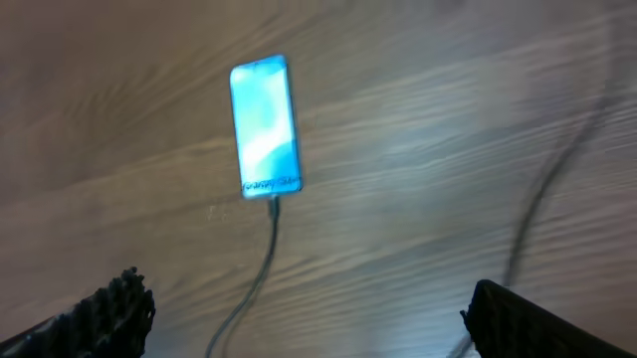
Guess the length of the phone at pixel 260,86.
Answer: 16.0 cm
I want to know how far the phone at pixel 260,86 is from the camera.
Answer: 37.8 cm
